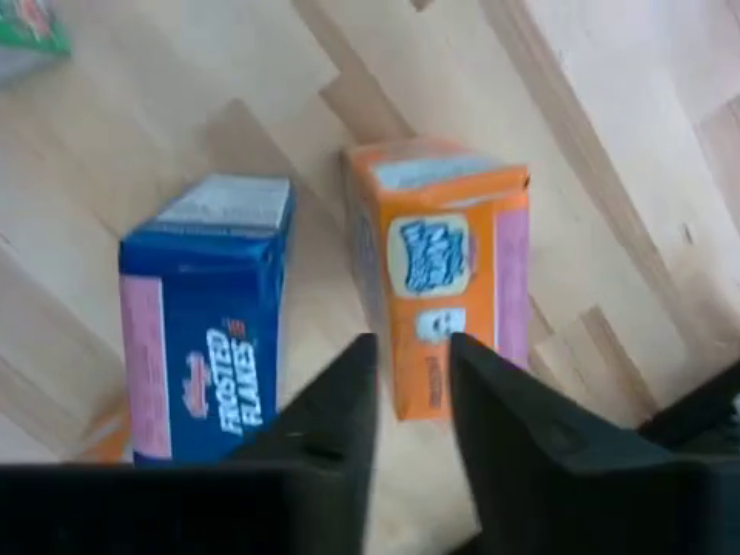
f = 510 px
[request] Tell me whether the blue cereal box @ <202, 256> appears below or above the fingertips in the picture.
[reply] Above
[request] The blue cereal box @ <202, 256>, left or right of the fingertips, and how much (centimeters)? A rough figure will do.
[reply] 6 left
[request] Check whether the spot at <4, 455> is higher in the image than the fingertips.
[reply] Nope
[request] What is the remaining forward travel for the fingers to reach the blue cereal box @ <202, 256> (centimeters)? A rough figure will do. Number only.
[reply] 3
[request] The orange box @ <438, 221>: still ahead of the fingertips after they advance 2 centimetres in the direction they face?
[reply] Yep
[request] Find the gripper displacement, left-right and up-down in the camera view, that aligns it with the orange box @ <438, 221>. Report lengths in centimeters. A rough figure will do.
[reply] 1 right, 2 up
